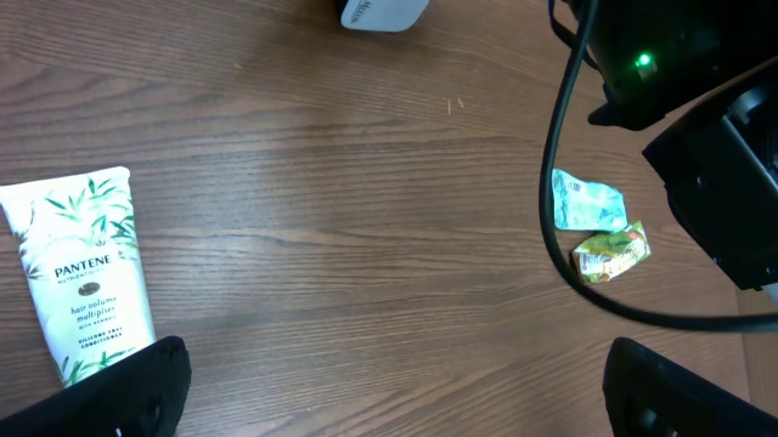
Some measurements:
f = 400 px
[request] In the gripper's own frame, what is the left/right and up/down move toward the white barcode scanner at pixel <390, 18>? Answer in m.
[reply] 0.000 m to the right and 0.080 m up
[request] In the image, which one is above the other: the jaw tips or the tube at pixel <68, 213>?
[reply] the tube at pixel <68, 213>
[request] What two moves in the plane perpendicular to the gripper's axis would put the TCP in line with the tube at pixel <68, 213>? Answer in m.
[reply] 0.220 m to the left and 0.041 m down
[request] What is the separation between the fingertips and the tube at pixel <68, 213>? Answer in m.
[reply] approx. 0.282 m
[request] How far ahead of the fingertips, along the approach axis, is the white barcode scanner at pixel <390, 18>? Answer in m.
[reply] approx. 0.389 m
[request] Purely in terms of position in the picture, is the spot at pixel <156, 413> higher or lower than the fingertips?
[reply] lower
